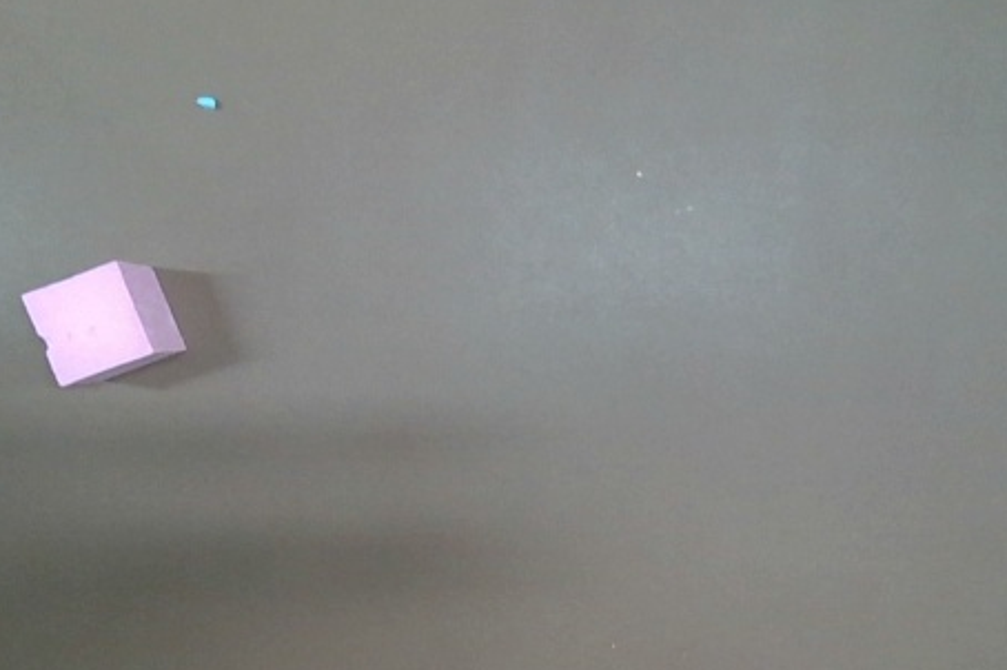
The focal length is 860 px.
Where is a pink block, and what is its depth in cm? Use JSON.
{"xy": [107, 322], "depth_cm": 51.5}
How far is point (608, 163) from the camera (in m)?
0.573
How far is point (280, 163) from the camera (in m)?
0.566
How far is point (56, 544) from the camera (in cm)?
58.7
